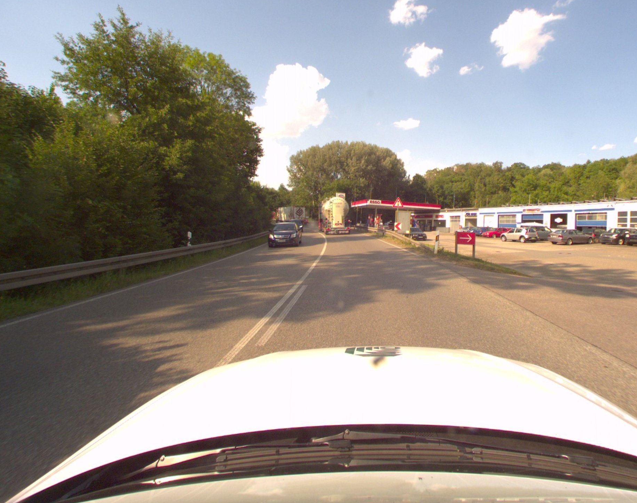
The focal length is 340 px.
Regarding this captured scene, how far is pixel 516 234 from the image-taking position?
32628 millimetres

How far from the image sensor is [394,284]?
7985 millimetres

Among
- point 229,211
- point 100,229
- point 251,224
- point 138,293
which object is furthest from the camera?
point 251,224

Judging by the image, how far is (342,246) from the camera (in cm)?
1951

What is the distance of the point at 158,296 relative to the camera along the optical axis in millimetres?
7922

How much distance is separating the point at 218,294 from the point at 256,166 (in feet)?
169

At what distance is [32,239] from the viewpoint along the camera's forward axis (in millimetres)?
10606

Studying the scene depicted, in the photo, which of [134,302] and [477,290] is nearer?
[477,290]

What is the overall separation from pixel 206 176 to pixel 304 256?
1022 centimetres

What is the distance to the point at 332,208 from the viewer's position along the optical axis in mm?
33270

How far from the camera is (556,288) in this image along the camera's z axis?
25.3 feet

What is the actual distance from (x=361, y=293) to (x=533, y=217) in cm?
4489

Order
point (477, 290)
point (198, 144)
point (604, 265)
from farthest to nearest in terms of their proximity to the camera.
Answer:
point (198, 144) > point (604, 265) > point (477, 290)

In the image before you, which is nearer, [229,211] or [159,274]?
[159,274]

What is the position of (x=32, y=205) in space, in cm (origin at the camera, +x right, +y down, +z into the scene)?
(-685, -117, 935)

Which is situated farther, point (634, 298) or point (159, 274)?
point (159, 274)

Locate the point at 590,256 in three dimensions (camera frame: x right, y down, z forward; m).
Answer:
(16.52, 0.40, 18.46)

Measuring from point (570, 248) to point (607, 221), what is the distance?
563 inches

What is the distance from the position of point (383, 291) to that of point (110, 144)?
10.9m

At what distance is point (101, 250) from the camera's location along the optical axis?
11.4m

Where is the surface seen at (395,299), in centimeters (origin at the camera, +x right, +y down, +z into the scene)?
(152, 90, 647)

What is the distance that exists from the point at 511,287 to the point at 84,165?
12.6 m

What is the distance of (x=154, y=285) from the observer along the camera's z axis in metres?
9.44
